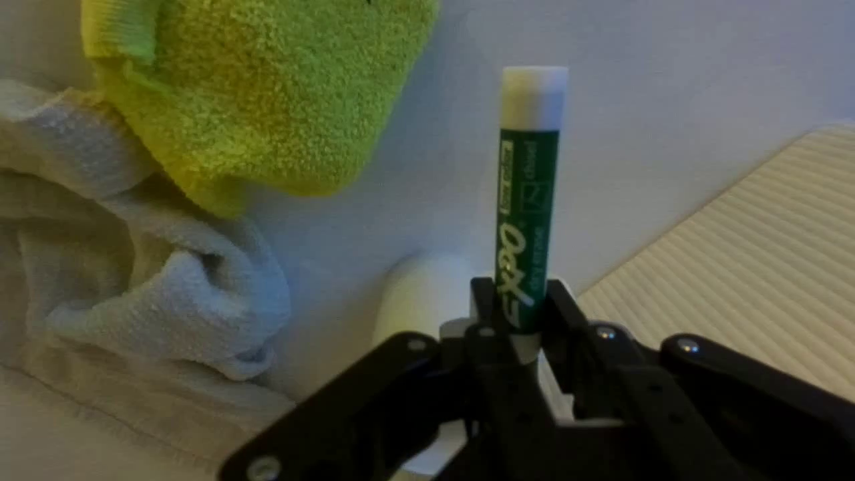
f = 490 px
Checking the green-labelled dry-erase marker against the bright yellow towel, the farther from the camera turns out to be the bright yellow towel.
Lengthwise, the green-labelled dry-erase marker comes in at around 8 cm.
